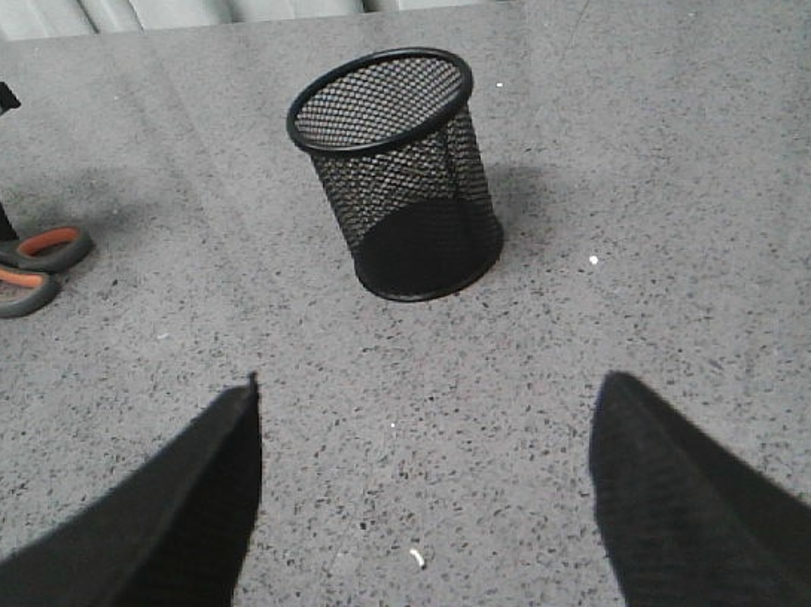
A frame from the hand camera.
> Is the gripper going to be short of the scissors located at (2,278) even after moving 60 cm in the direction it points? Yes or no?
No
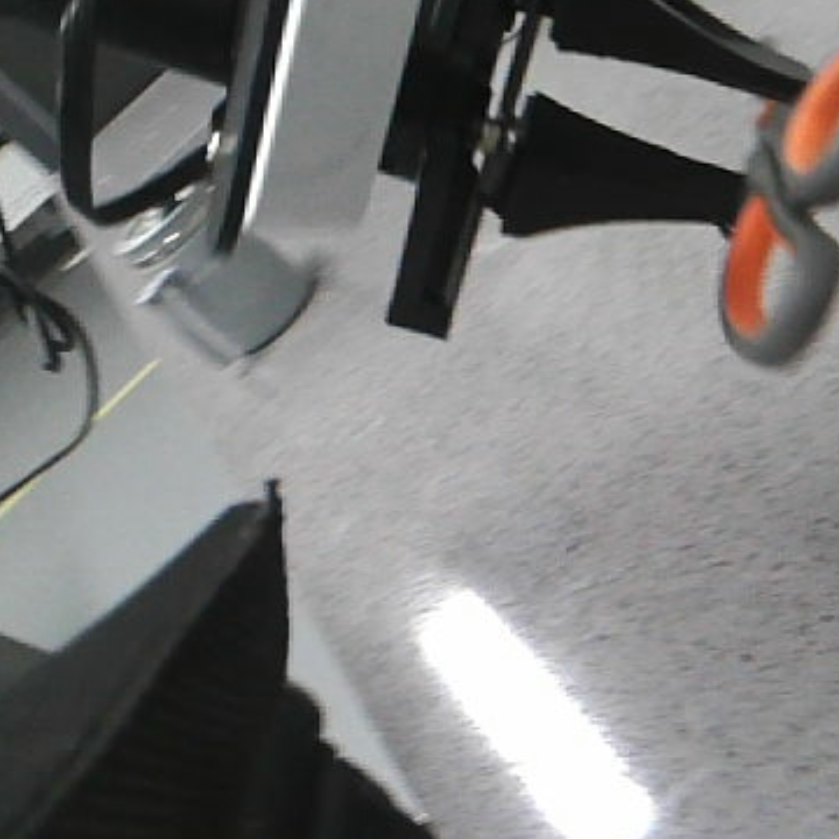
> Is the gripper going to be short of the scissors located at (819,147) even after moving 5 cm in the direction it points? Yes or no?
Yes
